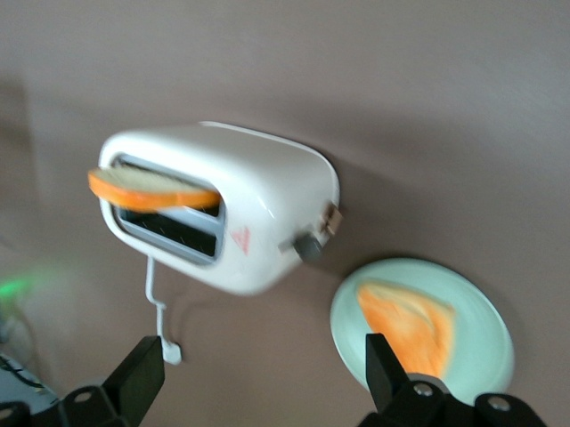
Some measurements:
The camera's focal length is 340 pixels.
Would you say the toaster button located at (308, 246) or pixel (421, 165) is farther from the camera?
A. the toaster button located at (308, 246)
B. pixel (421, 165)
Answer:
B
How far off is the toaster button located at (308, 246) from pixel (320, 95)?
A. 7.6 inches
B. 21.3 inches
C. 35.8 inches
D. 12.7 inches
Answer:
A
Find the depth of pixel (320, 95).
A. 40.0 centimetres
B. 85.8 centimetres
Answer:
A
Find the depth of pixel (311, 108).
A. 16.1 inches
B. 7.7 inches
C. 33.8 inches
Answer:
A
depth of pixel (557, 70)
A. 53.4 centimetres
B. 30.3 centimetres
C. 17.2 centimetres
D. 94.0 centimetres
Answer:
B
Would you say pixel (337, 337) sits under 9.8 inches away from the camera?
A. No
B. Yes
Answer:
A
